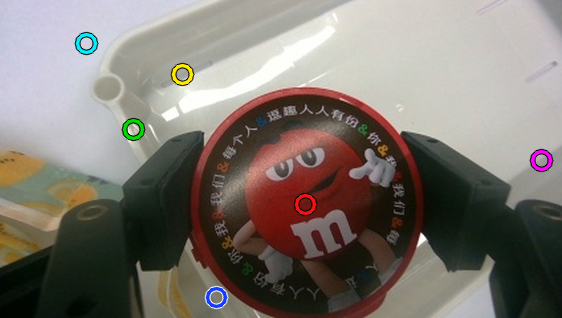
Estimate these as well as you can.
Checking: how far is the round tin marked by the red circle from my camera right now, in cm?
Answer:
The round tin marked by the red circle is at a depth of 7.4 cm.
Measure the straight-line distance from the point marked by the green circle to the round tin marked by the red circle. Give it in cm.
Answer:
The vector from the point marked by the green circle to the round tin marked by the red circle has a length of 10.9 cm.
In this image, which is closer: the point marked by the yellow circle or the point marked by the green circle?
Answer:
In this photo, of the point marked by the yellow circle and the point marked by the green circle, the one closer to the camera is the point marked by the green circle.
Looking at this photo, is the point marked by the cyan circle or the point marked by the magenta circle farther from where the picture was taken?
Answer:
For the point marked by the cyan circle versus the point marked by the magenta circle, the deeper object is the point marked by the magenta circle.
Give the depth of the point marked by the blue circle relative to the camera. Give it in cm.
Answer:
The distance from the camera to the point marked by the blue circle is 13.4 cm.
